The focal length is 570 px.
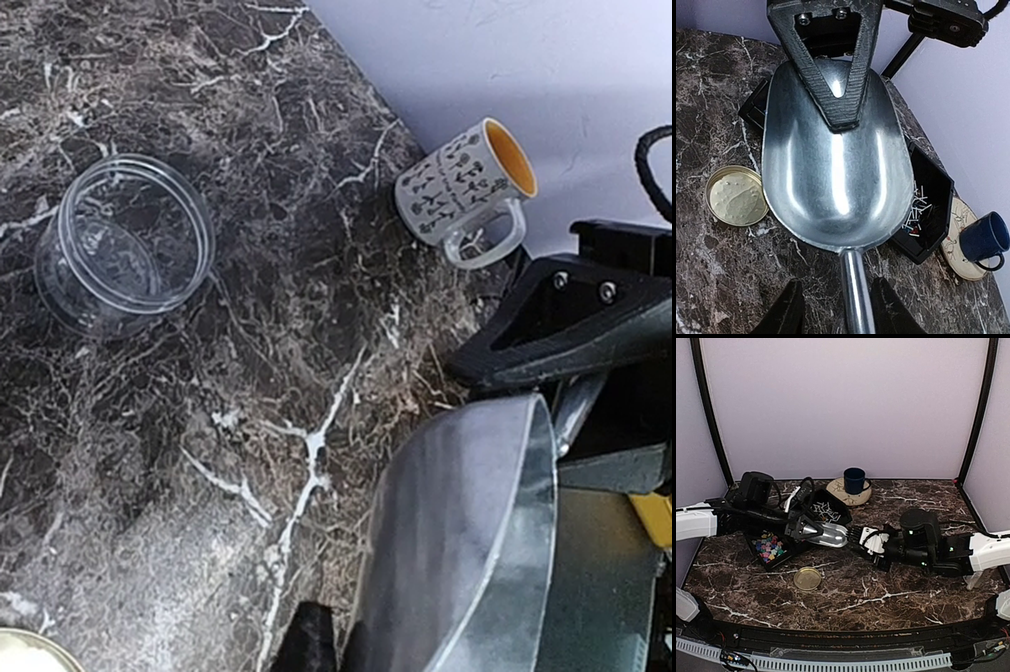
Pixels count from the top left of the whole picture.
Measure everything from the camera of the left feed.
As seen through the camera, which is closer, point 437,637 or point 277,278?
point 437,637

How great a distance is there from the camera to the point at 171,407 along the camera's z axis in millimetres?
313

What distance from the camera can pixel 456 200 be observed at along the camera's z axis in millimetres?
514

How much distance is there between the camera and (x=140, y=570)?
0.865ft

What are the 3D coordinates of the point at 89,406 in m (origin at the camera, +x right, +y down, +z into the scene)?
(-0.128, 0.037, 0.278)

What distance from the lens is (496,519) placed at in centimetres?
8.6

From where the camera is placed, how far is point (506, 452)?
0.321 ft

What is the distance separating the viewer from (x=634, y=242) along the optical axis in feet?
0.624

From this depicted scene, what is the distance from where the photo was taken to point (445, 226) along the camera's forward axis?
53.5cm

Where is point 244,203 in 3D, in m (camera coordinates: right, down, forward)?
(-0.068, -0.097, 0.411)

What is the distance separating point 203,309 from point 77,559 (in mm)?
172

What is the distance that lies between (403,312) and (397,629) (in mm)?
434

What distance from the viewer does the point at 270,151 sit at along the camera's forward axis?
0.455 m

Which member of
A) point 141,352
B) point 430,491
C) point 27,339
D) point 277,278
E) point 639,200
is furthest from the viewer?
point 639,200

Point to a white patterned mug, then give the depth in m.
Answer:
[468, 194], 0.506 m

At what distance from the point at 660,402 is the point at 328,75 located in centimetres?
51.1

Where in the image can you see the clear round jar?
(125, 244)

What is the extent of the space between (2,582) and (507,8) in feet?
2.337

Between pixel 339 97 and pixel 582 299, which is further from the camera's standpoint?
pixel 339 97
